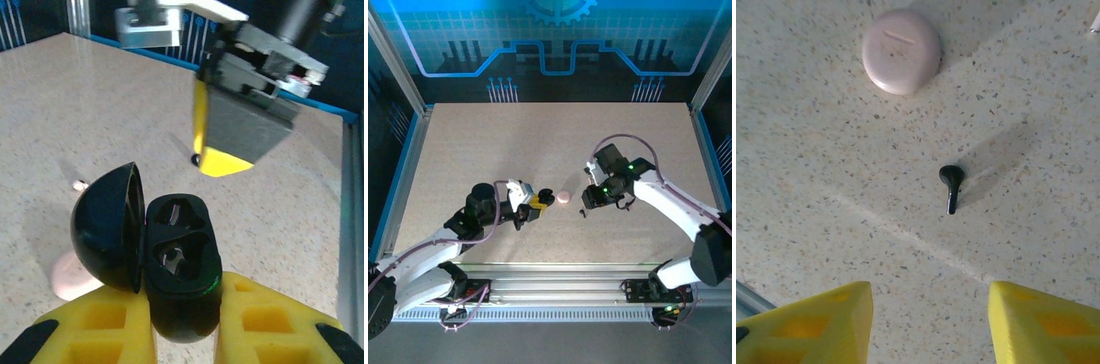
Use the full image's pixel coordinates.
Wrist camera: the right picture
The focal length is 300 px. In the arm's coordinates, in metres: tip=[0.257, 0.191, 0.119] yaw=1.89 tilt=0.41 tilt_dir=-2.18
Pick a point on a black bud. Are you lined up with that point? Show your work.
Black bud: pixel (951, 185)
Where the gripper would land: (970, 213)
Offset right in the image ≈ -0.011 m
Offset up in the image ≈ 0.021 m
Image right, in the arm's axes = (cos(yaw), sin(yaw)) = (cos(1.89), sin(1.89)) = (-0.314, 0.949)
Image up, in the arm's axes = (-sin(yaw), cos(yaw)) = (-0.949, -0.314)
Move = offset right × image right + offset up × image up = -0.011 × (-0.314, 0.949) + 0.021 × (-0.949, -0.314) = (-0.016, -0.017) m
Goal = tip + move = (0.257, 0.191) + (-0.016, -0.017) = (0.241, 0.174) m
Length of the move = √((-0.016)² + (-0.017)²) = 0.023 m
Lined up (within 0.02 m)? 0.023 ≥ 0.02, so no
